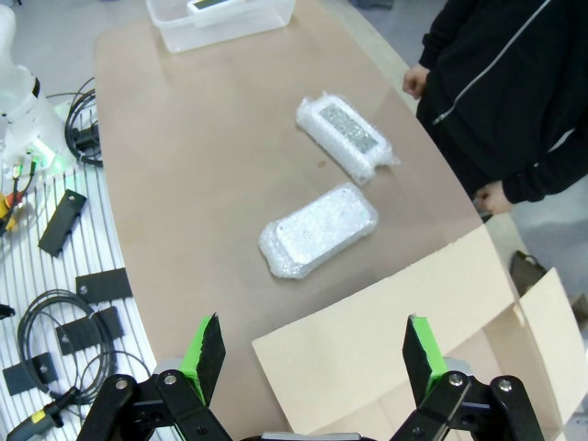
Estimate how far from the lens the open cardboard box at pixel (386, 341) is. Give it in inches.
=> 13.7
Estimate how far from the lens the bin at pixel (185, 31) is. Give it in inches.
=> 22.5
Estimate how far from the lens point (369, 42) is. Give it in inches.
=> 77.7
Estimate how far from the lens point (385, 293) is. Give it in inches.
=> 14.2
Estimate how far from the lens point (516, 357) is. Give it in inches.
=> 16.3
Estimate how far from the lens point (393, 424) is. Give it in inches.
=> 17.1
